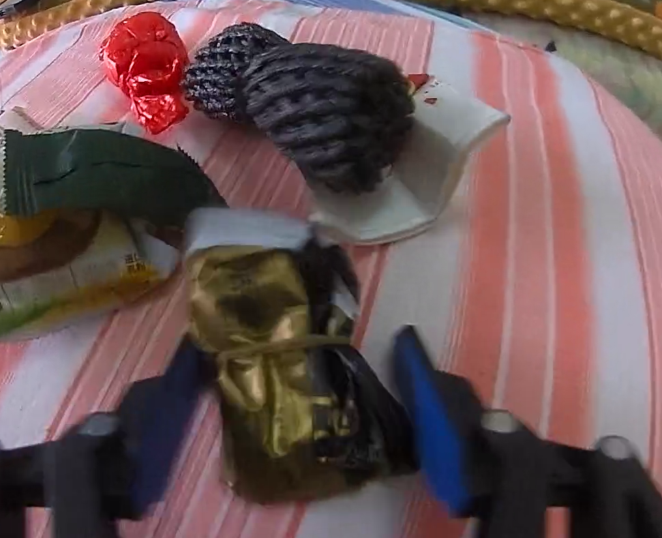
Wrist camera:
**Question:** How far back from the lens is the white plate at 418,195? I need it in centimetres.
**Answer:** Its depth is about 14.7 centimeters.

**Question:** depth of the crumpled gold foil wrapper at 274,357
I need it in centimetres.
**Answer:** 10.3 centimeters.

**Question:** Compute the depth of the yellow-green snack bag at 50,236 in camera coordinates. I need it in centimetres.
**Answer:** Close to 11.1 centimeters.

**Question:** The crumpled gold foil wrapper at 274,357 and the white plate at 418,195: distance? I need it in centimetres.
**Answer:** Roughly 8.0 centimeters in a straight line.

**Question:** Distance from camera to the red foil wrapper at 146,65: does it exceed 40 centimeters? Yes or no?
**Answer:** no

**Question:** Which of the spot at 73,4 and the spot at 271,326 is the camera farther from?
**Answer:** It would be the spot at 73,4.

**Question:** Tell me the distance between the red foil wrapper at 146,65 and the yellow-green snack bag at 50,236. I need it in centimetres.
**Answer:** It comes to 11.8 centimeters.

